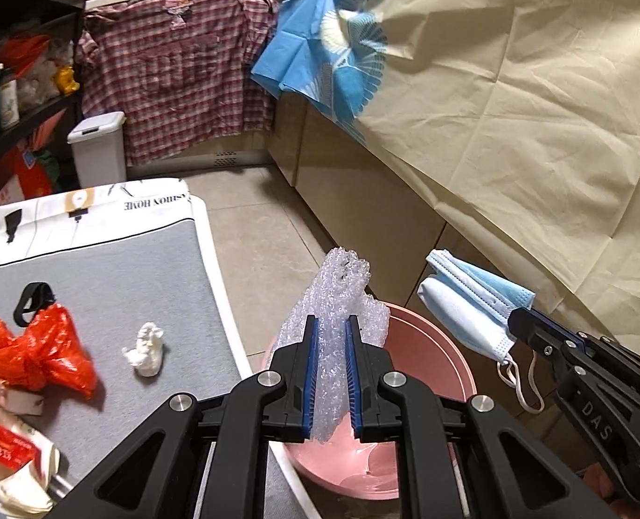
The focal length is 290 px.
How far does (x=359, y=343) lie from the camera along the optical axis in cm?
9.9

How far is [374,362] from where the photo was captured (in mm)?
89

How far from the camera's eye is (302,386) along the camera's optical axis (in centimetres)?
7.9

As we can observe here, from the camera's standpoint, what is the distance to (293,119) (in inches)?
34.77

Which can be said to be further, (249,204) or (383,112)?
(249,204)

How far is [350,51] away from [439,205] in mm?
377

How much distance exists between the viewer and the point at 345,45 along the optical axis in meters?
0.469

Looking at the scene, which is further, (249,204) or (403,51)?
(249,204)

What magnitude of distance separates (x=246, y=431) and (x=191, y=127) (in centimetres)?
117.6

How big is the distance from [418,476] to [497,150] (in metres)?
0.320

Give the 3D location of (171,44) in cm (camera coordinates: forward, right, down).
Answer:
(71.7, -55.2, -76.8)

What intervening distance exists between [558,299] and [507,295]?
0.376 ft

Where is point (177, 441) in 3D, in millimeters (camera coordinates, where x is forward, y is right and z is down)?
(52, -34, 43)

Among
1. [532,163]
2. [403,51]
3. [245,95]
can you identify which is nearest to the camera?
[532,163]

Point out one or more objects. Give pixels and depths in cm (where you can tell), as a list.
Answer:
- grey board (114, 284): 27.1 cm
- white tissue wad (145, 352): 19.6 cm
- mask (462, 302): 17.8 cm
- red plastic bag (28, 354)
- pink basin (431, 354): 35.1 cm

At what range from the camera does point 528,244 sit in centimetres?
23.0

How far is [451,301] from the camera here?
0.183 metres

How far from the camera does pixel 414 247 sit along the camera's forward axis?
1.593 ft
